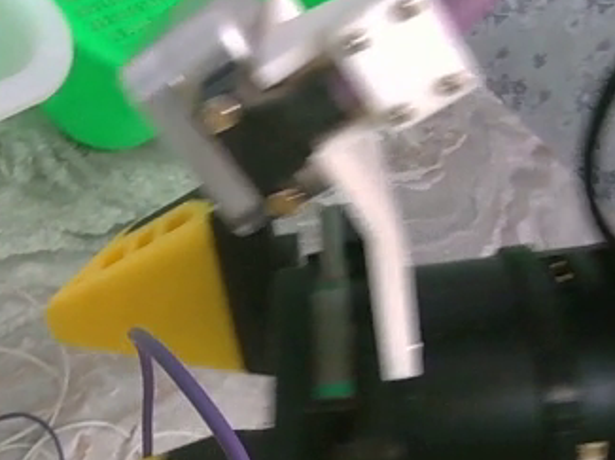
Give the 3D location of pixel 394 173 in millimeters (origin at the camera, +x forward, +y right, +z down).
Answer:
(510, 58, -38)

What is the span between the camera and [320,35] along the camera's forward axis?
11.8cm

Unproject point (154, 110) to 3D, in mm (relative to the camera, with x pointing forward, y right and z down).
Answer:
(124, -26, -20)

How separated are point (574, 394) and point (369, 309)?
4.4cm

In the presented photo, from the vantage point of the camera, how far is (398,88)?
0.121 meters

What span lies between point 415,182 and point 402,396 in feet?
1.223

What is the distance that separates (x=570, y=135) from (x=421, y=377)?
23.05 inches

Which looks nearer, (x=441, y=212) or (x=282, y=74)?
(x=282, y=74)

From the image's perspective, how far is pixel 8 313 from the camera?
1.054 ft

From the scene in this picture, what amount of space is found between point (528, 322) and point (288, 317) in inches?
1.97

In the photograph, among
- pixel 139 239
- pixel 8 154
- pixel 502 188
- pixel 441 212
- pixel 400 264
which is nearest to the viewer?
pixel 400 264

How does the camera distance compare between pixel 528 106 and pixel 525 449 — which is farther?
pixel 528 106

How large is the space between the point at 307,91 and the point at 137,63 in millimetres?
28

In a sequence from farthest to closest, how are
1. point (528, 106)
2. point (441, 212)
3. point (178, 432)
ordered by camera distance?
point (528, 106) > point (441, 212) > point (178, 432)

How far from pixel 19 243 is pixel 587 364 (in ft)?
0.892

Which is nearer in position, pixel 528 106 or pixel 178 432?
pixel 178 432

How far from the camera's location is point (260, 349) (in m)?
0.231

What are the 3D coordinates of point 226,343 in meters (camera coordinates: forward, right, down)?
(0.229, -0.025, 0.035)

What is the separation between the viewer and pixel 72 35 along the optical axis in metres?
0.295

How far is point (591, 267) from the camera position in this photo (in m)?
0.167

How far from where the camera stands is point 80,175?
15.02 inches

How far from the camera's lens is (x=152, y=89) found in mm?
122

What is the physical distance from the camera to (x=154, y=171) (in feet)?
1.337
